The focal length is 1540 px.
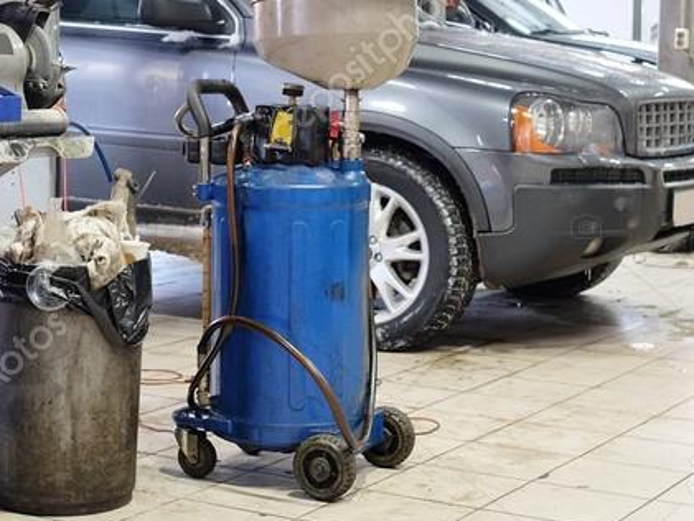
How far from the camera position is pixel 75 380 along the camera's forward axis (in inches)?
144

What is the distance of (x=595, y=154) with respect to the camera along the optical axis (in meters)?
5.65

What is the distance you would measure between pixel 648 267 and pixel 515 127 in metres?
2.99

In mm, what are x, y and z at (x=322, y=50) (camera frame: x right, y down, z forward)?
(-62, -533, 3871)

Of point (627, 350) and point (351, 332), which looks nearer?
point (351, 332)

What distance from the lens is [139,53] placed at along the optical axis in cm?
600

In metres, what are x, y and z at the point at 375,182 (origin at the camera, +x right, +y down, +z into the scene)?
(0.10, -0.29, 5.70)

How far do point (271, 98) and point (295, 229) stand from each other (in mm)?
1949

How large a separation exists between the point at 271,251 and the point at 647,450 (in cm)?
130

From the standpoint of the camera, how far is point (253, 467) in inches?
167

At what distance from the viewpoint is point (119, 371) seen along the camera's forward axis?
371 cm

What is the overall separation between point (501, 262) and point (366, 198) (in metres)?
1.71

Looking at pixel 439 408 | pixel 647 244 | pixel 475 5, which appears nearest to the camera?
pixel 439 408

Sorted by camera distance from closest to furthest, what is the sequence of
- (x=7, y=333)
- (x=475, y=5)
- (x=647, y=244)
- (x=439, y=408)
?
(x=7, y=333), (x=439, y=408), (x=647, y=244), (x=475, y=5)

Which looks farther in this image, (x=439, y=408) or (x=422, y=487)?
(x=439, y=408)

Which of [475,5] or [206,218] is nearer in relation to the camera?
[206,218]

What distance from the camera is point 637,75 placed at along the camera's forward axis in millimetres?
6075

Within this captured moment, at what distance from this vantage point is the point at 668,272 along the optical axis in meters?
8.13

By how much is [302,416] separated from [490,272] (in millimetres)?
1872

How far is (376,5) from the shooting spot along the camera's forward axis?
383 centimetres

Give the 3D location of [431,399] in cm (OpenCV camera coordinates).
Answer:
(27, 45, 506)

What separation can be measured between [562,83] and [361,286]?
1979mm

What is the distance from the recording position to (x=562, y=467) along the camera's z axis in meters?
4.25
